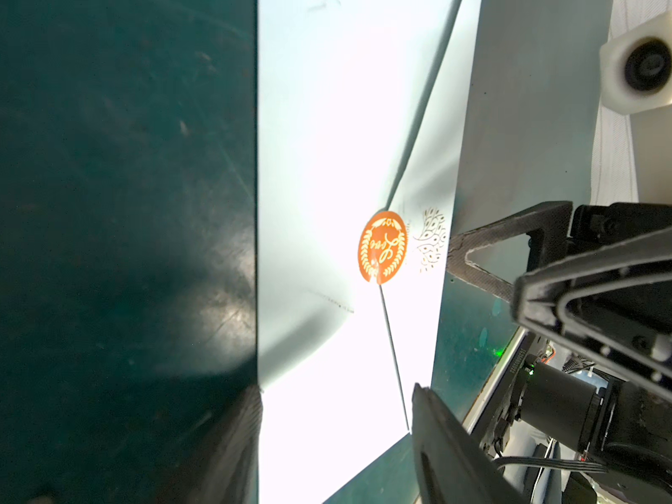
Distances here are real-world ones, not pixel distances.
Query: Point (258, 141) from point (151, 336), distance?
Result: About 0.056 m apart.
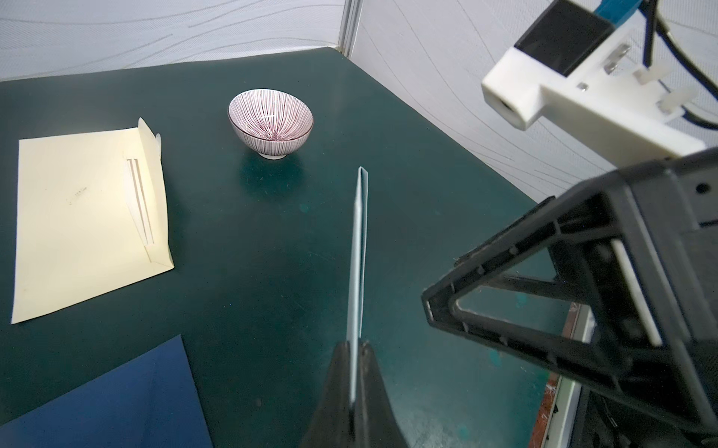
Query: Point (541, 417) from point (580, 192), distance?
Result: About 0.299 m apart.
